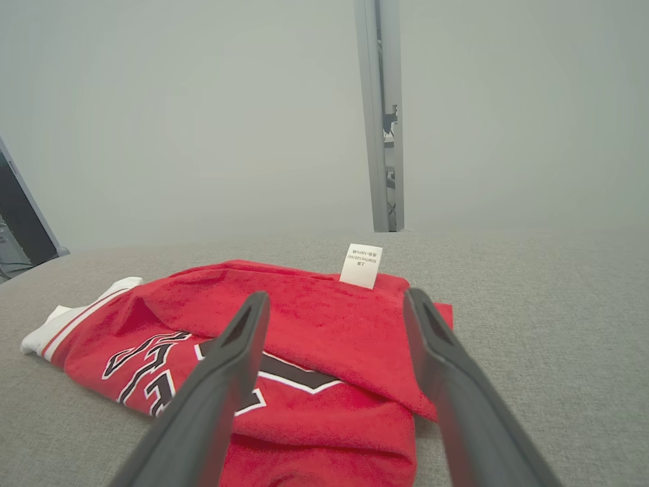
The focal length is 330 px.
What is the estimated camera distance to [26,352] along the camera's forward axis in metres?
0.308

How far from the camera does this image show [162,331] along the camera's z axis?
10.07 inches

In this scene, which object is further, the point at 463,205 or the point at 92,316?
the point at 463,205

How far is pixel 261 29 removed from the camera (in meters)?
0.645

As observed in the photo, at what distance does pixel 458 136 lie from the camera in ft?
2.124

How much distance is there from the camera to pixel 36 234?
1.635 meters

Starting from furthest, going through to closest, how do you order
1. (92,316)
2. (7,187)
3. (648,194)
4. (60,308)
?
(7,187) → (648,194) → (60,308) → (92,316)

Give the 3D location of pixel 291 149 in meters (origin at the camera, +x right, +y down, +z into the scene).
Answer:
(-0.070, -0.199, 0.730)

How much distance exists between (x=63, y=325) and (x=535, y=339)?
14.71 inches

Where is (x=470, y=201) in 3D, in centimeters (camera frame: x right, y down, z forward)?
(30.2, -8.5, 69.3)

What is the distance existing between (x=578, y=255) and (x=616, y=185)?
16.49 inches

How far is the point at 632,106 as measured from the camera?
21.88 inches

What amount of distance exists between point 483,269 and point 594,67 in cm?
47.9

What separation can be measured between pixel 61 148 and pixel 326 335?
38.12 inches

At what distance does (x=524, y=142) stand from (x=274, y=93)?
1.597 ft

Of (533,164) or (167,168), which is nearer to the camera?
(533,164)

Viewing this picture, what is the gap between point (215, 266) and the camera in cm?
26.3

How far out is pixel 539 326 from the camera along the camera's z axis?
0.793 ft

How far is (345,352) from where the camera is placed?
0.650 ft

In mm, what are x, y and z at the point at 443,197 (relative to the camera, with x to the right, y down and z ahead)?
(249, -95, 703)

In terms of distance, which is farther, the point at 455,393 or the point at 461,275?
the point at 461,275

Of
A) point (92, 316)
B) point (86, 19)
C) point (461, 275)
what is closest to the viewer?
point (92, 316)

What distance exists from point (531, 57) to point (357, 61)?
0.294 meters
